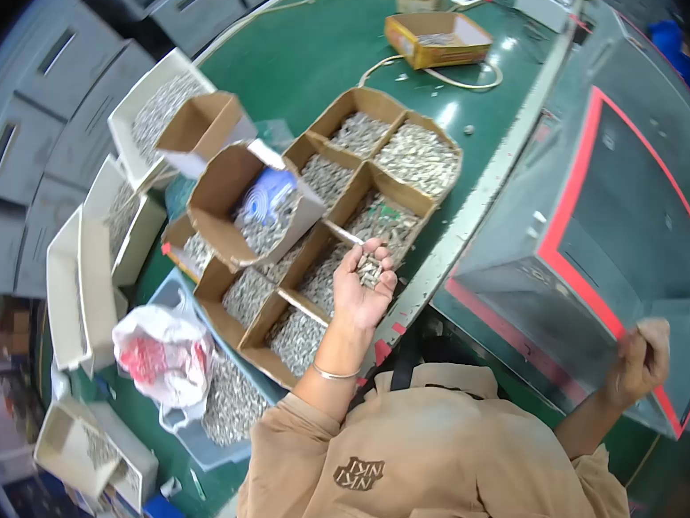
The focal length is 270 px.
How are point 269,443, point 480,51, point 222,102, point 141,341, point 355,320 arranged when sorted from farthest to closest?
point 480,51, point 141,341, point 222,102, point 355,320, point 269,443

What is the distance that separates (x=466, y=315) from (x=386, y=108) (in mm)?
429

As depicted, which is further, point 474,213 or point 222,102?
point 474,213

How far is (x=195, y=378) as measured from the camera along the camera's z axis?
464 mm

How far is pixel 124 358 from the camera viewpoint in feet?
1.21

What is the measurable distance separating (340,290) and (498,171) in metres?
0.43

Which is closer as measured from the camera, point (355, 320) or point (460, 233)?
point (355, 320)

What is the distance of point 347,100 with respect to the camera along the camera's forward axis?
1.530ft

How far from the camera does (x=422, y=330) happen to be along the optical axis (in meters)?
1.08

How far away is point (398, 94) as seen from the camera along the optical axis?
0.55m

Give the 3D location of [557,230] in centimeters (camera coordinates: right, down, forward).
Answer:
(18.4, -2.9, 18.5)

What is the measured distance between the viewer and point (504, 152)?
1.616 ft

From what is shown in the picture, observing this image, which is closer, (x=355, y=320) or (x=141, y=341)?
(x=355, y=320)

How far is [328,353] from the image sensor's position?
0.32m

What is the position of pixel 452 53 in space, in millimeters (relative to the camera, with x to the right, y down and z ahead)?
(254, -504, 487)

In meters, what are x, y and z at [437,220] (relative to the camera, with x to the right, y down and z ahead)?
(0.183, -0.078, 0.519)

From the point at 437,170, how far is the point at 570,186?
0.26 m

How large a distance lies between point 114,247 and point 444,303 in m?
0.90

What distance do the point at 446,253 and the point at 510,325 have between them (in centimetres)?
19.0

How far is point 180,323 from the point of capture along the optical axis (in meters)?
0.42

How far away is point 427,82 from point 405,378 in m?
0.65

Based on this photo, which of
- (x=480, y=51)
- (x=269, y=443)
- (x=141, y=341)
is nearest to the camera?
(x=269, y=443)

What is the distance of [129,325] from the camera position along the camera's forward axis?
37.1cm
